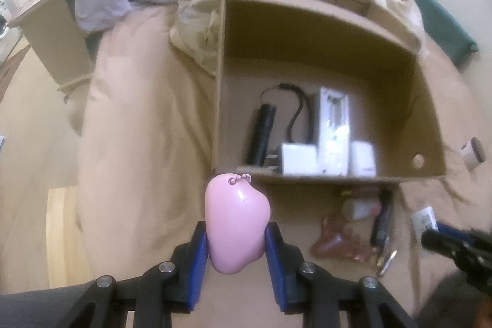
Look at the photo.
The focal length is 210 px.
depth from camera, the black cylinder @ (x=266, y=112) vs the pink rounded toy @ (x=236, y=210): farther
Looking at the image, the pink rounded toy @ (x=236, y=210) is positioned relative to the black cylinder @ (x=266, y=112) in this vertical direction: down.
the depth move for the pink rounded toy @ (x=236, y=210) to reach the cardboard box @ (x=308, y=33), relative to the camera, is farther
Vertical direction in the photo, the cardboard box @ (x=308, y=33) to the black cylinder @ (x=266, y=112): down.
